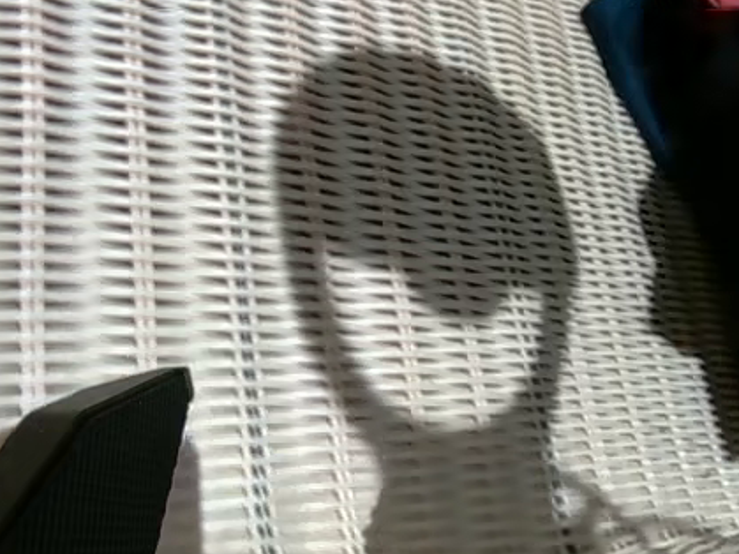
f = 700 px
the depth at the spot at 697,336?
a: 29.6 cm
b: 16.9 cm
a

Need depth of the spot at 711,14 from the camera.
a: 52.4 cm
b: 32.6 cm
b

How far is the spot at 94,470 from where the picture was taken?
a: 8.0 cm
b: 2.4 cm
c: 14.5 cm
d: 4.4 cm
a

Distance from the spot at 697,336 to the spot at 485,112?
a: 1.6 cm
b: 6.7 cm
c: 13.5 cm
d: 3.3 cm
c

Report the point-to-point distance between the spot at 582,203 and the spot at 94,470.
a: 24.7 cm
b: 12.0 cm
a

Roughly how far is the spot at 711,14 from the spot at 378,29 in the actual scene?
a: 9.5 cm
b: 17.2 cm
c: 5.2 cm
b

